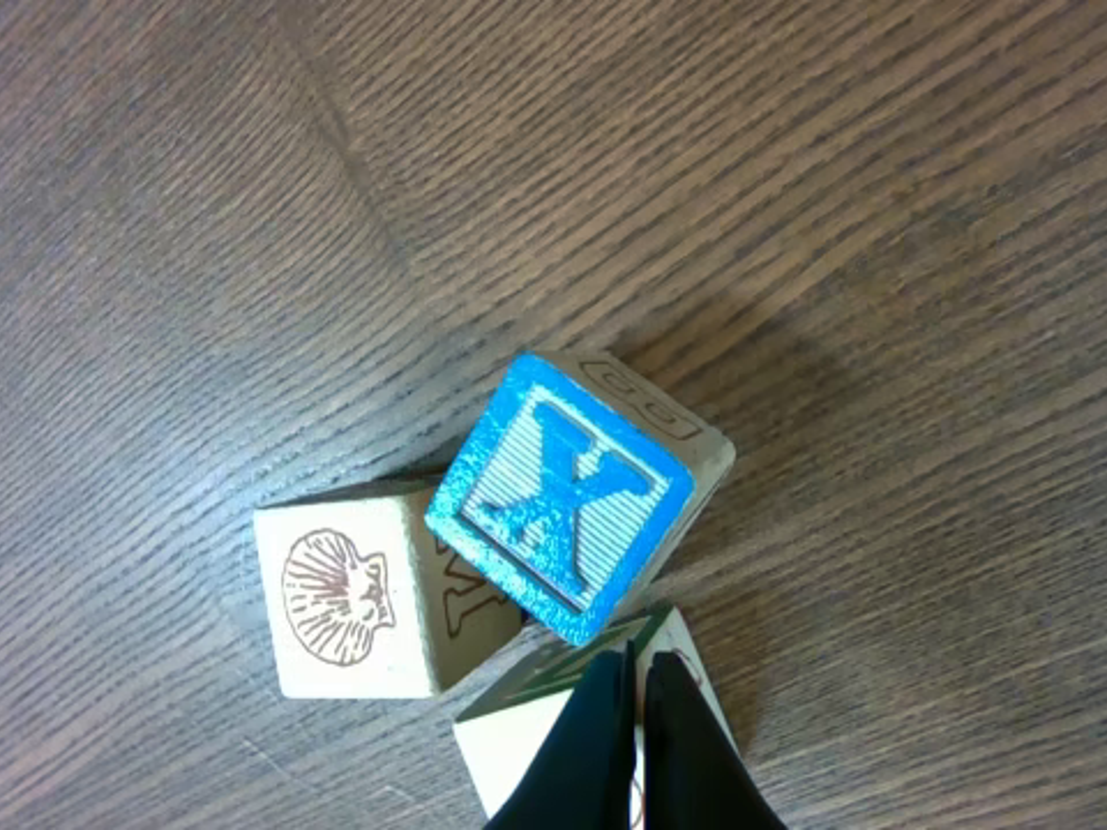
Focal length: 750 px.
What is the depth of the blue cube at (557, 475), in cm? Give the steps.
True size ≈ 3.1 cm
Edge pixels: (481, 421), (667, 553)
Size in the image = √((667 - 481)² + (553 - 421)²) = 228 px
Distance from the camera = focal length × true size / size in the image = 750 × 3.1 / 228 = 10.2 cm
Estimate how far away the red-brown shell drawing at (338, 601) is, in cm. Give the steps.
True size ≈ 2.0 cm
Edge pixels: (328, 531), (347, 664)
Size in the image = √((347 - 328)² + (664 - 531)²) = 134 px
Distance from the camera = focal length × true size / size in the image = 750 × 2.0 / 134 = 11.2 cm
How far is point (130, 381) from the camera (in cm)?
16.0
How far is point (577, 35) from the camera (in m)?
0.124
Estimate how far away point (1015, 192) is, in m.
0.107
